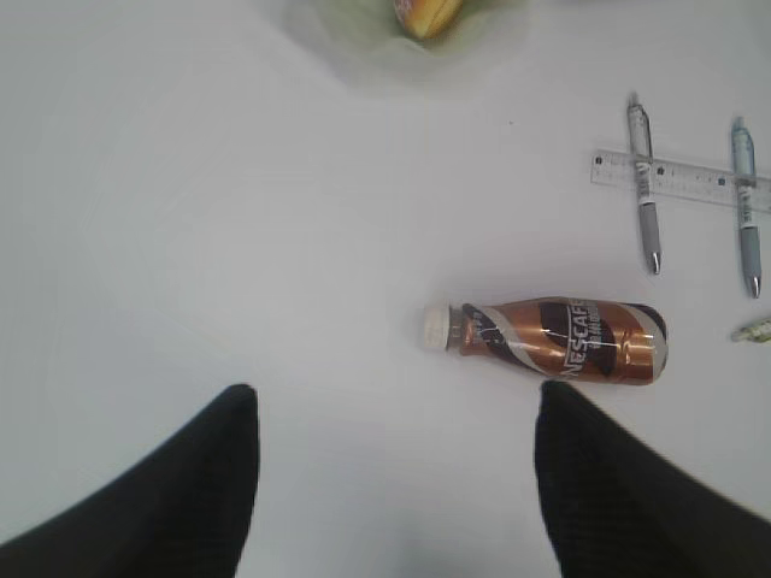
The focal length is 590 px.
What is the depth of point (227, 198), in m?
0.46
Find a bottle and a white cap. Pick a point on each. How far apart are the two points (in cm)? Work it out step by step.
Bottle: pixel (582, 340), depth ≈ 39.5 cm
White cap: pixel (435, 313), depth ≈ 41.3 cm
Offset across the image ≈ 9.7 cm
Depth offset = 41.3 − 39.5 = 1.8 cm
Distance = √(offset across the image² + depth offset²) = √(9.7² + 1.8²) = 9.9 cm
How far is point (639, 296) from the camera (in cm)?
45.9
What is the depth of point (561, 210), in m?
0.47
